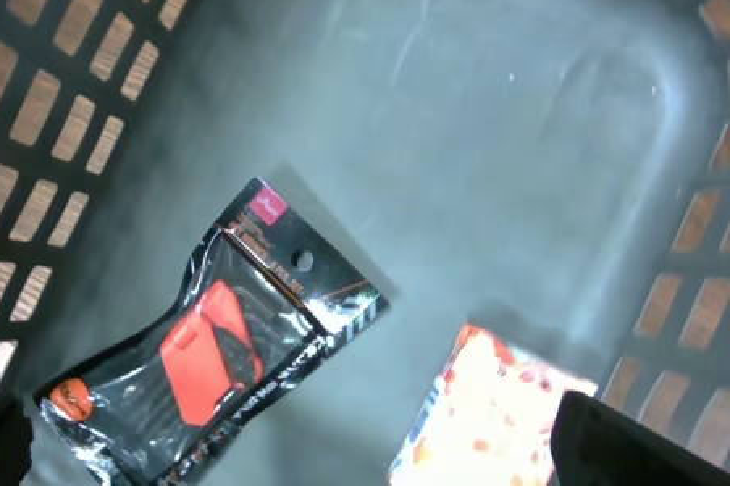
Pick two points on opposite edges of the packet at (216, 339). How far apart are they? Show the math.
Real size ≈ 14.5 cm
Endpoints: (84, 464), (323, 239)
Apparent size = √((323 - 84)² + (464 - 239)²) = 328 px
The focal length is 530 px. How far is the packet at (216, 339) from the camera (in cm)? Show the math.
Depth = focal length × real size / apparent size = 530 × 14.5 / 328 = 23.4 cm
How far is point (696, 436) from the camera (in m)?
0.161
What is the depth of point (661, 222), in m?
0.219
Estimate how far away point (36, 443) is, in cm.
24.9
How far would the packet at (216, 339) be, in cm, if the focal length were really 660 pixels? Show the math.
Depth = focal length × real size / apparent size = 660 × 14.5 / 328 = 29.2 cm
